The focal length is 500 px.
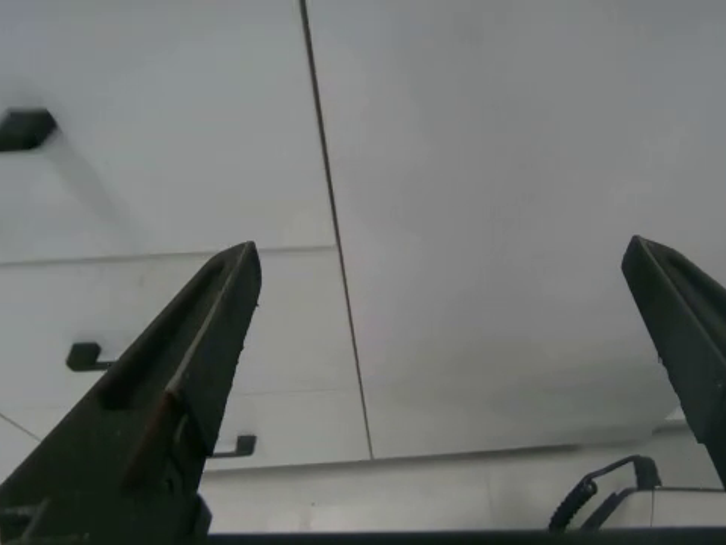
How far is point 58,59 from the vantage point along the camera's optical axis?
234mm

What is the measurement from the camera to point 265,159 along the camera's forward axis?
279 millimetres

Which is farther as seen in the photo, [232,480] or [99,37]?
[232,480]

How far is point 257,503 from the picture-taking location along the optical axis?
0.735 m

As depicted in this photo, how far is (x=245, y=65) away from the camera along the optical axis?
0.236 m

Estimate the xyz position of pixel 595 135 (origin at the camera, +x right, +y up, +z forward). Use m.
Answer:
(0.130, 0.077, 0.267)

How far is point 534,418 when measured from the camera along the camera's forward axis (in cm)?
58.1

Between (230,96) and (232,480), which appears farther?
(232,480)

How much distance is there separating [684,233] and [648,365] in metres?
0.211

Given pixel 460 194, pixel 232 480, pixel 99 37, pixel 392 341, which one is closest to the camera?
pixel 99 37

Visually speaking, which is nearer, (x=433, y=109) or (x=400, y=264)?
(x=433, y=109)

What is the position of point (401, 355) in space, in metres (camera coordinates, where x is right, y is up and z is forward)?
(0.036, -0.076, 0.453)

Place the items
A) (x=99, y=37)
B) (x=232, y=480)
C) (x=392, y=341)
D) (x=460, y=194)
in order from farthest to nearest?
(x=232, y=480), (x=392, y=341), (x=460, y=194), (x=99, y=37)

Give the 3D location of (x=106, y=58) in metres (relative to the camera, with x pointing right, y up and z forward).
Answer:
(-0.115, 0.097, 0.233)

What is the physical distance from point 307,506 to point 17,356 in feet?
1.475

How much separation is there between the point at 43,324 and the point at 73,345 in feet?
0.098

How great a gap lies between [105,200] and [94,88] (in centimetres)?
7.6

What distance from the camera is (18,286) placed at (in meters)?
0.364

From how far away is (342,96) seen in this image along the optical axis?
248 millimetres

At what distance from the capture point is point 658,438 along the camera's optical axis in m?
0.751

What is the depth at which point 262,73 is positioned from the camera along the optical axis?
0.239m

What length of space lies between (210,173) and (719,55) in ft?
0.897

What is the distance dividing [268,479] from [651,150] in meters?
0.689
